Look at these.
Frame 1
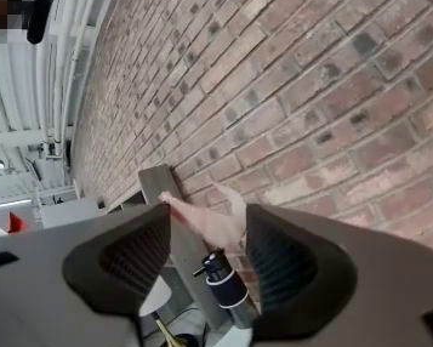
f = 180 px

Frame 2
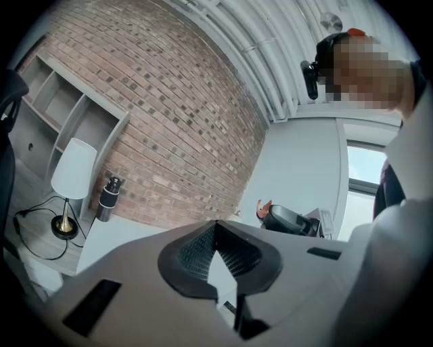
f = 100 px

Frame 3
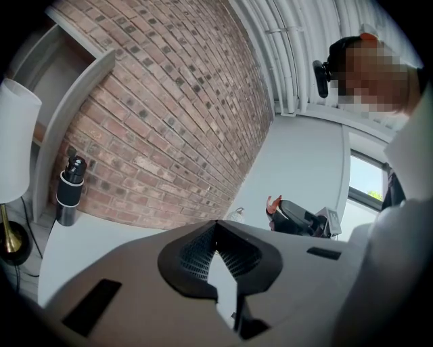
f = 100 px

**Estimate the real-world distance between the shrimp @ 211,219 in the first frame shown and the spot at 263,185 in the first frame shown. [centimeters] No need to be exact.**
Best guess: 37cm.

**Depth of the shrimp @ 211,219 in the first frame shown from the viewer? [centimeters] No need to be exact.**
Estimated at 12cm.

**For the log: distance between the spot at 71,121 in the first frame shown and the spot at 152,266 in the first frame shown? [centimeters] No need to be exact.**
Estimated: 284cm.

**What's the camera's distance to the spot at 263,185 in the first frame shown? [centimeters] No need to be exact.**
Looks like 47cm.

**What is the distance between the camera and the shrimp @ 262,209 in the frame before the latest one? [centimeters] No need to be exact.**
Depth: 21cm.

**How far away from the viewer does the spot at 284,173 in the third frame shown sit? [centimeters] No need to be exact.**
Roughly 108cm from the viewpoint.

